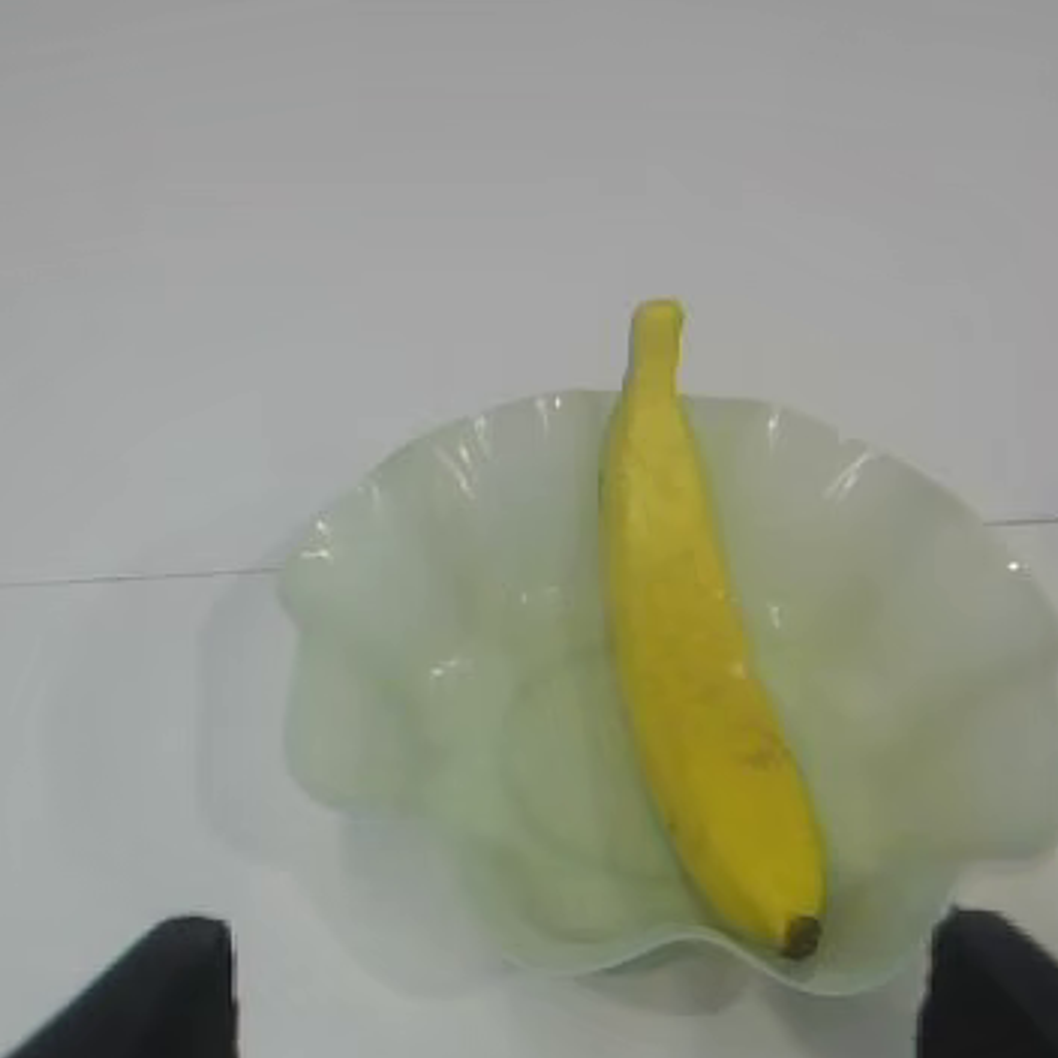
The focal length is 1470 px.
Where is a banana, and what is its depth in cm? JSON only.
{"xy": [695, 665], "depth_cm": 42.3}
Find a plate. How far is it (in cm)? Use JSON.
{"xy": [942, 710], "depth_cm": 42.7}
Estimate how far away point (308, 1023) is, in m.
0.377
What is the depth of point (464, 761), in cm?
43.4
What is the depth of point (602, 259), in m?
0.633
